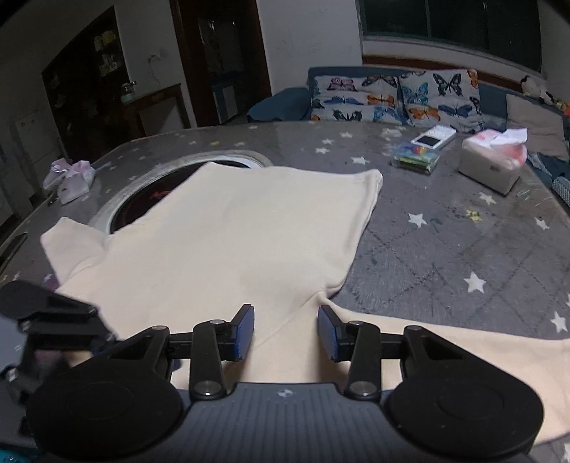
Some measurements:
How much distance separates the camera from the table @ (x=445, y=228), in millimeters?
I'd estimate 235mm.
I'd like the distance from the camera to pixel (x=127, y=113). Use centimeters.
171.5cm from the camera.
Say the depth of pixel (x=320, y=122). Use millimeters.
Depth: 542mm.
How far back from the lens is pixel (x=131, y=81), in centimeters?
Depth: 217.8cm.
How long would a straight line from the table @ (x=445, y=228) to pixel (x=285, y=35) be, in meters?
Estimated: 2.169m.
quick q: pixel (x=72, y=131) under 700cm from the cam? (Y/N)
Y
